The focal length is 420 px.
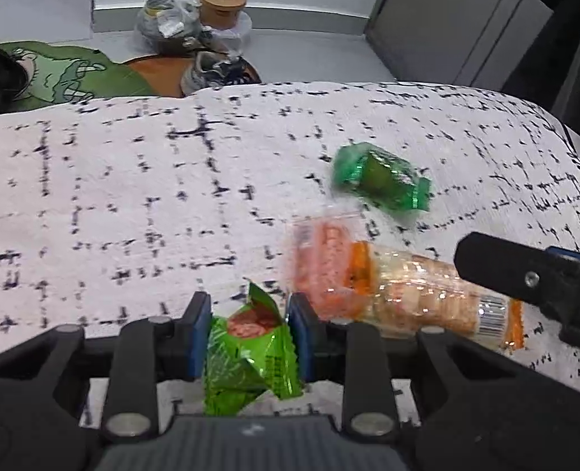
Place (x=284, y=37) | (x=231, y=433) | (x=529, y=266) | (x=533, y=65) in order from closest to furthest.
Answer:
(x=231, y=433) → (x=529, y=266) → (x=533, y=65) → (x=284, y=37)

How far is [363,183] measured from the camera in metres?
0.240

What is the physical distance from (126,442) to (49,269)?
167mm

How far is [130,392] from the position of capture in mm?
68

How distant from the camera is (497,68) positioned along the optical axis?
2.989 ft

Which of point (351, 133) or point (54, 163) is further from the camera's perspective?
point (351, 133)

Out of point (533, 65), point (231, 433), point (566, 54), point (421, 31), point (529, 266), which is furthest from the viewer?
point (421, 31)

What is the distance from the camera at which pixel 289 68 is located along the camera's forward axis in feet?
3.745

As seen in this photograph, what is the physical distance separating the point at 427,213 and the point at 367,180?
0.056 meters

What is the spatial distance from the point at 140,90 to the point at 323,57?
0.594 meters

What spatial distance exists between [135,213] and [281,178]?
3.45 inches

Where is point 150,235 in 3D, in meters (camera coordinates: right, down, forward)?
(-0.074, 0.001, 0.214)

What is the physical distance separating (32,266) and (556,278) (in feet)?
0.760

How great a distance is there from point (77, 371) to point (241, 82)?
863mm

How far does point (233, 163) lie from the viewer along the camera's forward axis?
0.244 meters

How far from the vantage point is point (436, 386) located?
7.8 cm

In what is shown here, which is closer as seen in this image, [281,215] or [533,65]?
[281,215]

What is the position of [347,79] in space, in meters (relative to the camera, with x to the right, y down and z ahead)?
(0.180, -0.465, 1.187)

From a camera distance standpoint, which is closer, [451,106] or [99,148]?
[99,148]

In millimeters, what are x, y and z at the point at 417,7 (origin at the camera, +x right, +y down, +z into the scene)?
(410, -692, 1112)

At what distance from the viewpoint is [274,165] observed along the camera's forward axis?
252 millimetres

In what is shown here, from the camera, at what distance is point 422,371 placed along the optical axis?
0.091 m

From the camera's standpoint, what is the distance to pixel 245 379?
13.8cm
